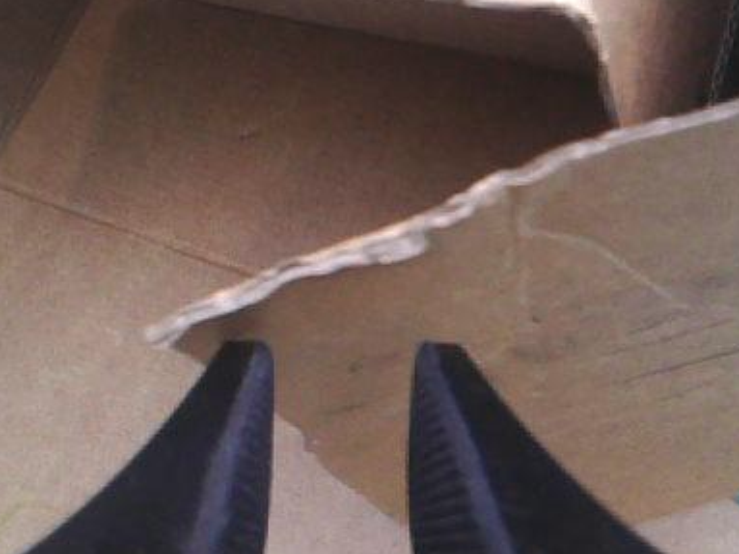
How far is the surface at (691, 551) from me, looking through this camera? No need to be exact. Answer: It's about 10 inches away.
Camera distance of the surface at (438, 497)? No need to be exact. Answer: Close to 4 inches.
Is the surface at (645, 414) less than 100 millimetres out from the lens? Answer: no
